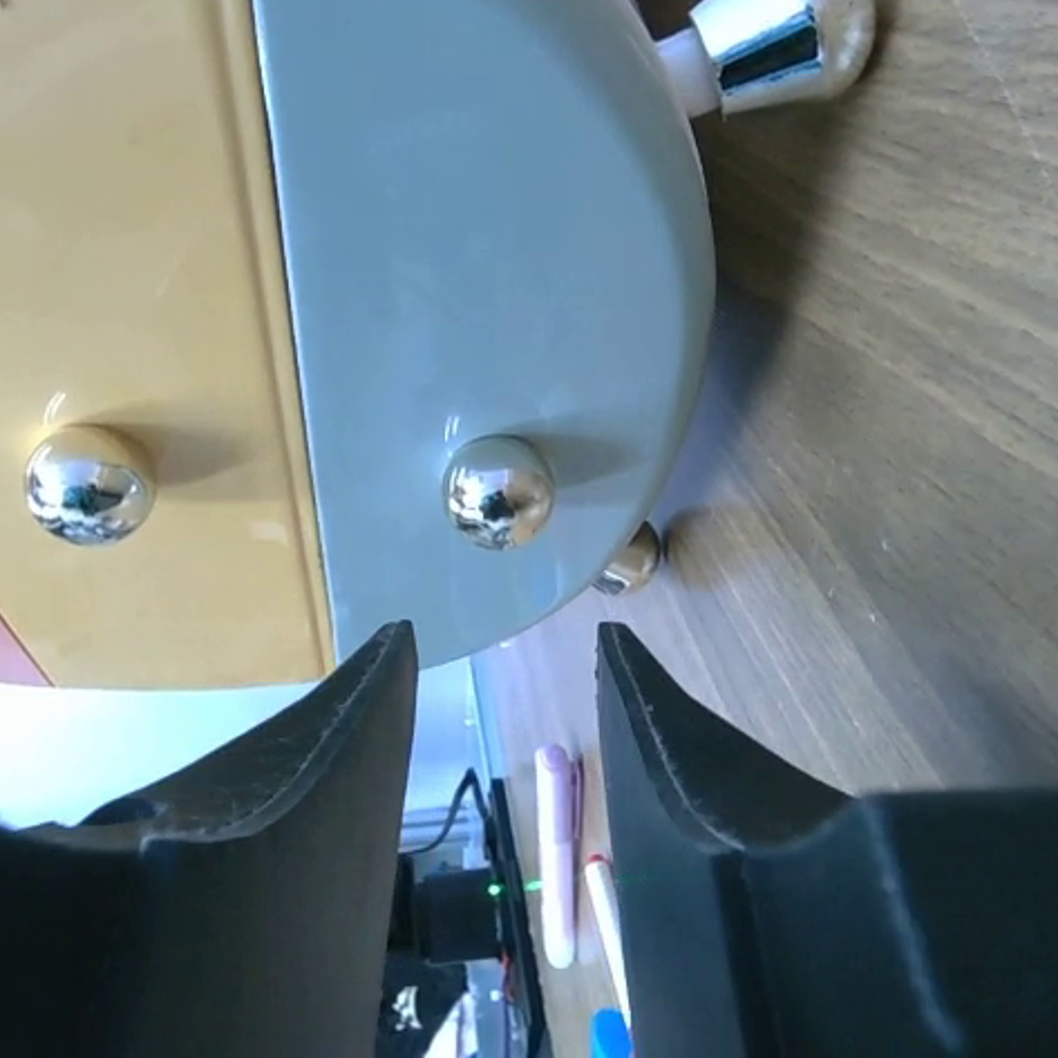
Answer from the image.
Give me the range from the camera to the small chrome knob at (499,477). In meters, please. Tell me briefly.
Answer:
The range from the camera to the small chrome knob at (499,477) is 0.170 meters.
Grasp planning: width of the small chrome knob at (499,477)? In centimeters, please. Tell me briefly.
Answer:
For the small chrome knob at (499,477), the width is 2.1 centimeters.
